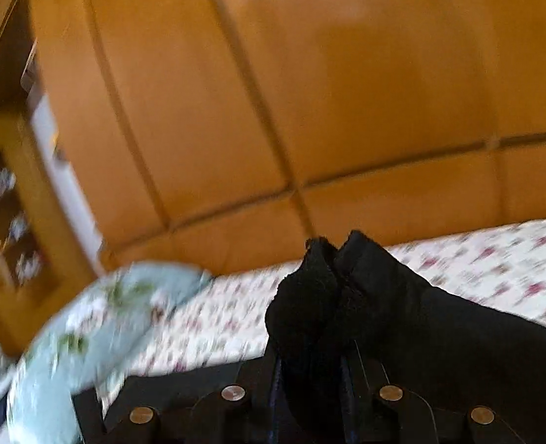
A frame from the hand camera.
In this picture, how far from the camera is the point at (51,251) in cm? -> 188.9cm
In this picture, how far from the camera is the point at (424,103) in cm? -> 43.3cm
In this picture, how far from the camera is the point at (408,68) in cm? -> 41.7cm
